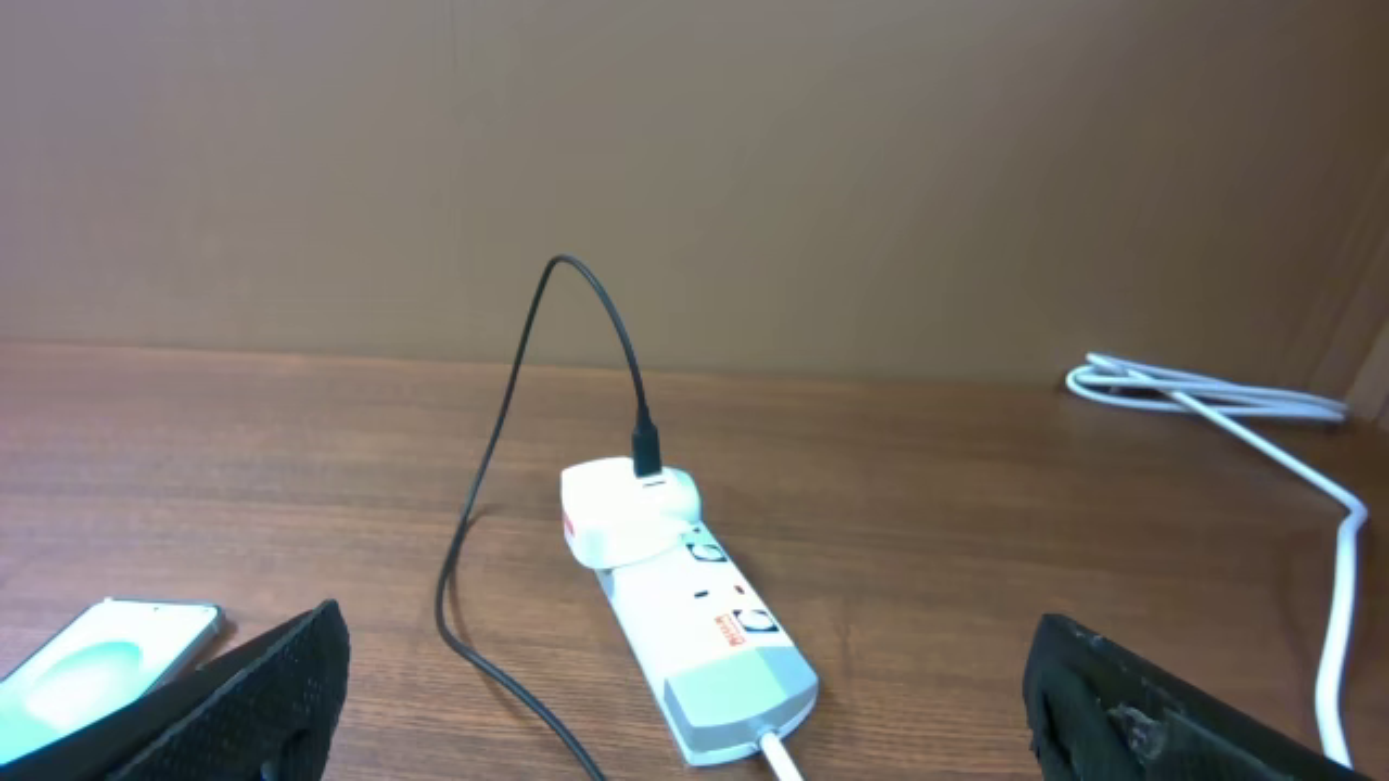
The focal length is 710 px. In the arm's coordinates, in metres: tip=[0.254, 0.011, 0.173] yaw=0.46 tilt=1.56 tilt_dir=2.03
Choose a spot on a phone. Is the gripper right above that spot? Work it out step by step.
Phone: pixel (133, 641)
Where the gripper would land: below the image
Gap right in the image ~ -0.251 m
Gap up in the image ~ 0.169 m
Image right, in the arm's axes = (cos(yaw), sin(yaw)) = (cos(0.46), sin(0.46)) = (0.896, 0.444)
Image up, in the arm's axes = (-sin(yaw), cos(yaw)) = (-0.444, 0.896)
Move = gap right * image right + gap up * image up = -0.251 * (0.896, 0.444) + 0.169 * (-0.444, 0.896) = (-0.300, 0.040) m
Target = tip + move = (0.254, 0.011) + (-0.300, 0.040) = (-0.046, 0.051) m
Length of the move = sqrt((-0.300)**2 + 0.040**2) = 0.303 m
Lined up (within 0.02 m)? 0.303 >= 0.02, so no
